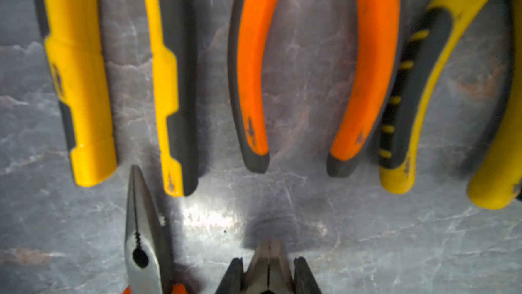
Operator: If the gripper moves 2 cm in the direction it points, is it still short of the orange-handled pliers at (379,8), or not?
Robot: No.
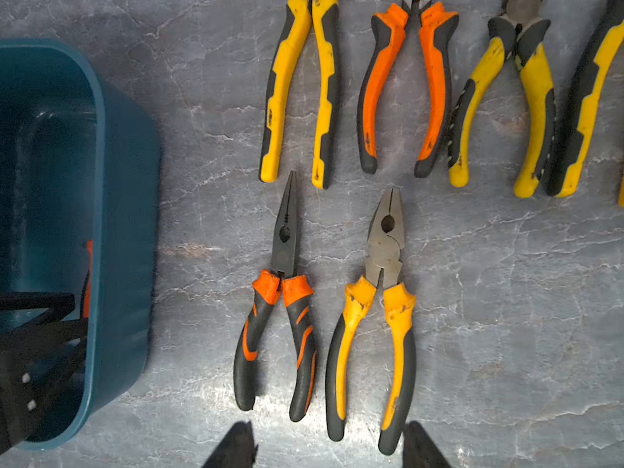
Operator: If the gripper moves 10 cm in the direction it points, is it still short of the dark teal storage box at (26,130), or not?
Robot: Yes.
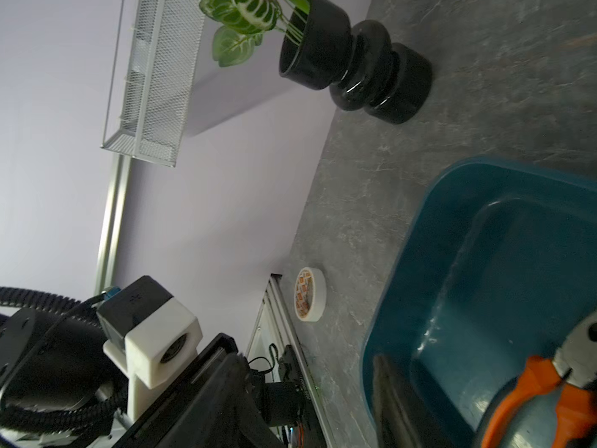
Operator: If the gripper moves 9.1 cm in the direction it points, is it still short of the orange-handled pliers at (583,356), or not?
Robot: No.
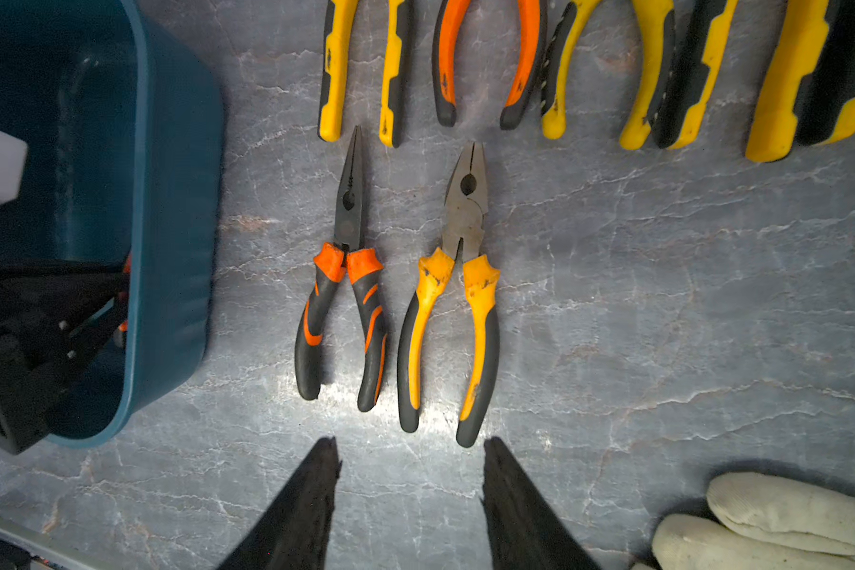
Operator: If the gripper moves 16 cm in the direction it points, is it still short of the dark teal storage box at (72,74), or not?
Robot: Yes.
